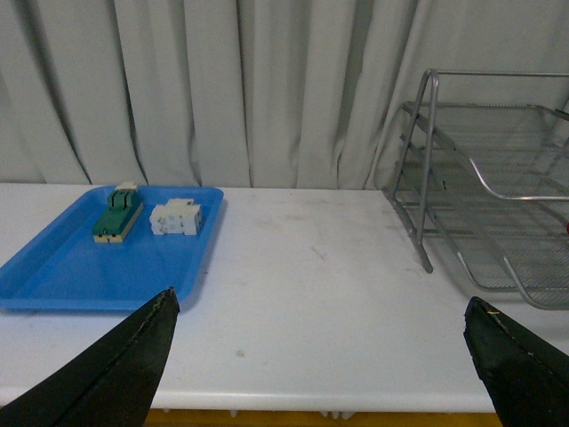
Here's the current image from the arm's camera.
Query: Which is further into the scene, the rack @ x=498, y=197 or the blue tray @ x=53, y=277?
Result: the blue tray
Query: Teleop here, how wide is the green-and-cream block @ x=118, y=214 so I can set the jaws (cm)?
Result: about 5.2 centimetres
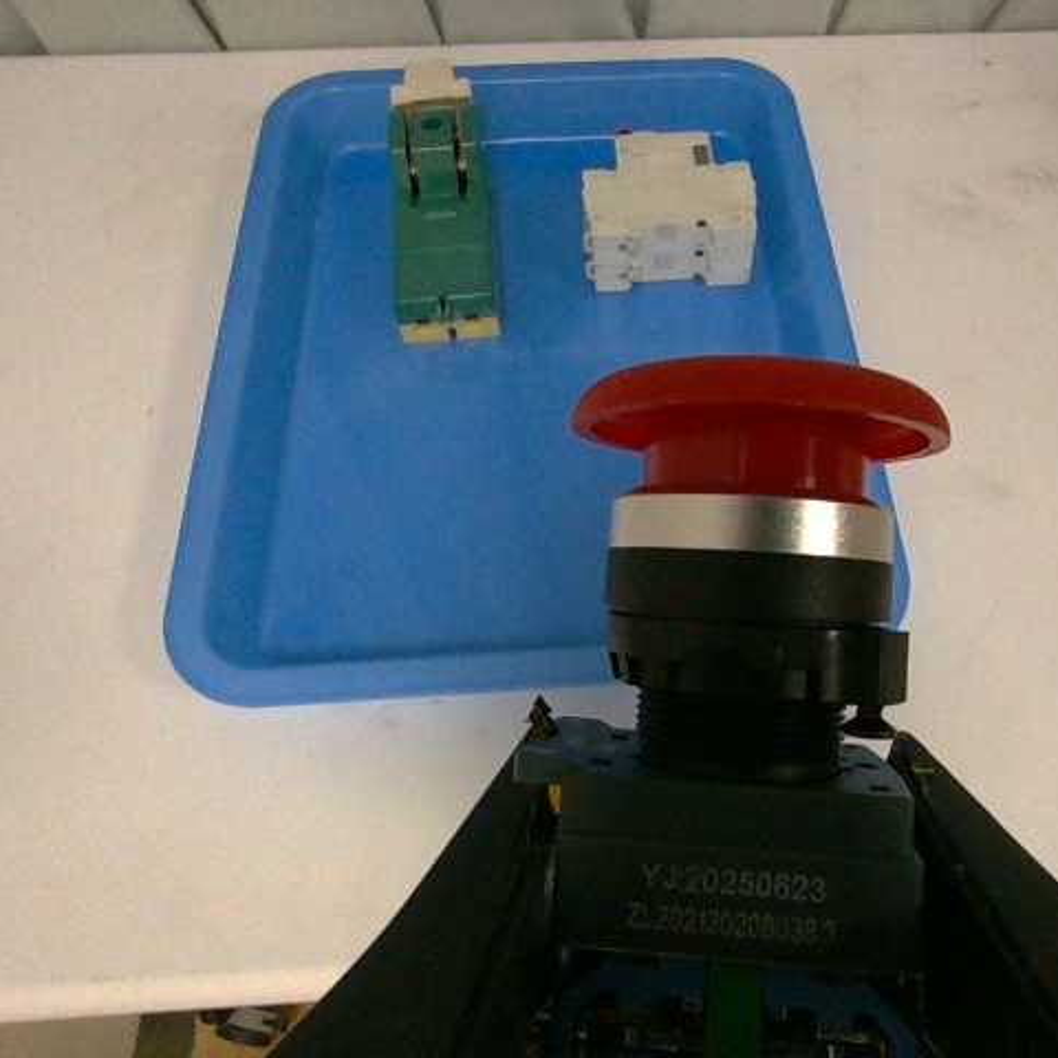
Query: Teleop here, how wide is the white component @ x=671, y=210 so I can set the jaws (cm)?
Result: about 7.4 centimetres
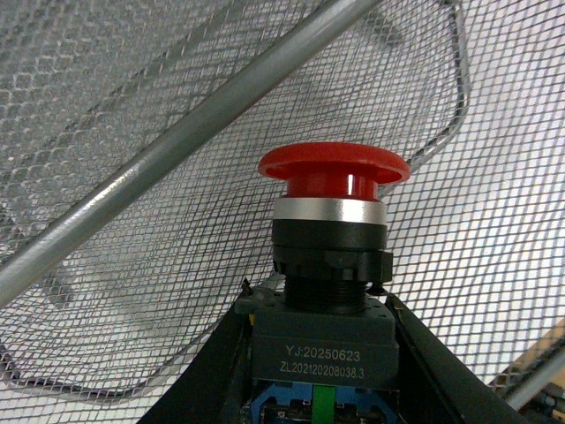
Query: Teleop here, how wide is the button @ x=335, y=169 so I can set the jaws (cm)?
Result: about 1.2 centimetres
